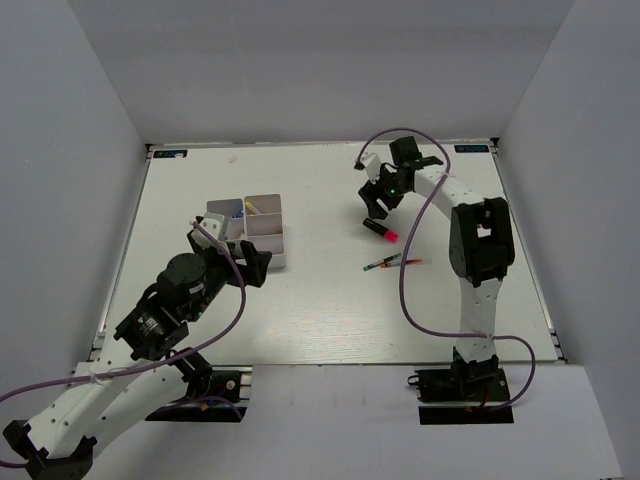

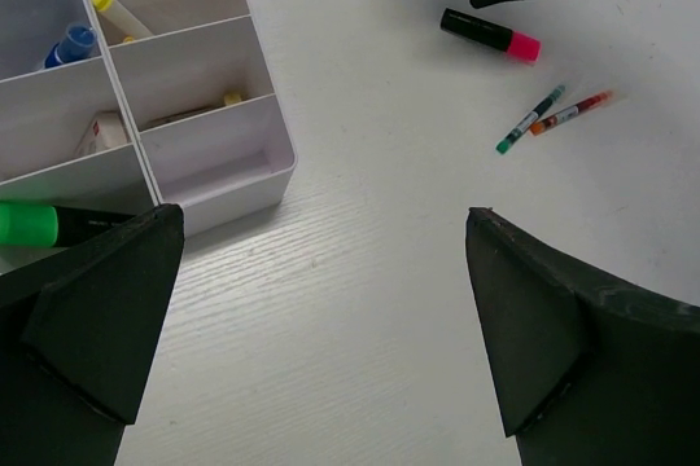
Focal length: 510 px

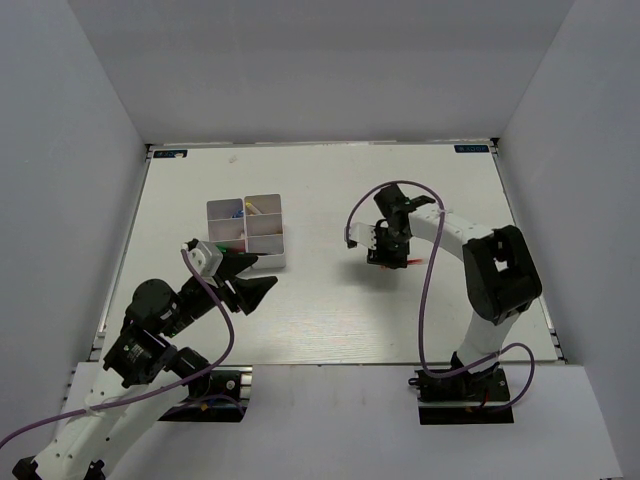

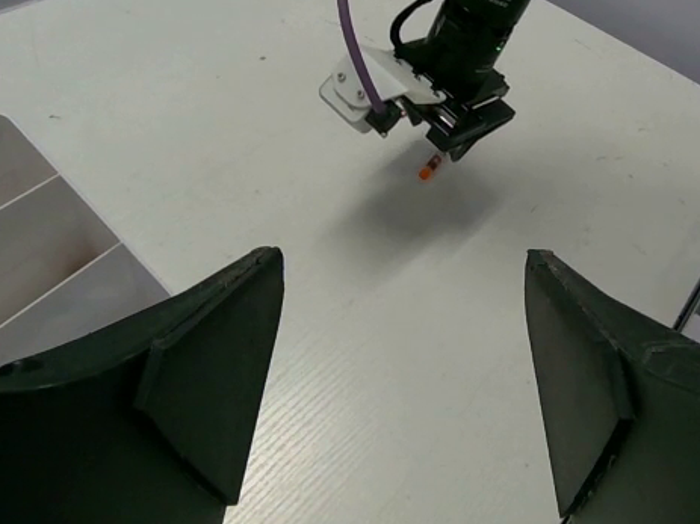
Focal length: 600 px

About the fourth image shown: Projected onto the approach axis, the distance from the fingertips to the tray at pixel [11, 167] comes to 163 millimetres.
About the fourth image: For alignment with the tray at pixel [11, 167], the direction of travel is left.
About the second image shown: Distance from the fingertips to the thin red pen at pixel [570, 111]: 437 millimetres.
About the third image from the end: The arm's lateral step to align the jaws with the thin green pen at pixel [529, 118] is 187 millimetres right.
